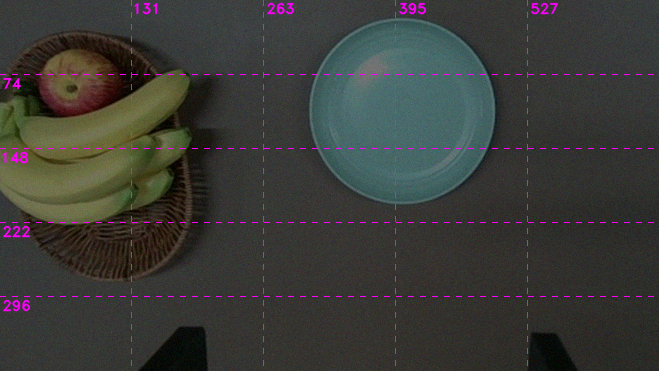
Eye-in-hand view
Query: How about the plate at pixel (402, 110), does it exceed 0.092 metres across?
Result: yes
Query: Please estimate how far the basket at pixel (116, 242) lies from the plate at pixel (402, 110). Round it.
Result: 0.37 metres
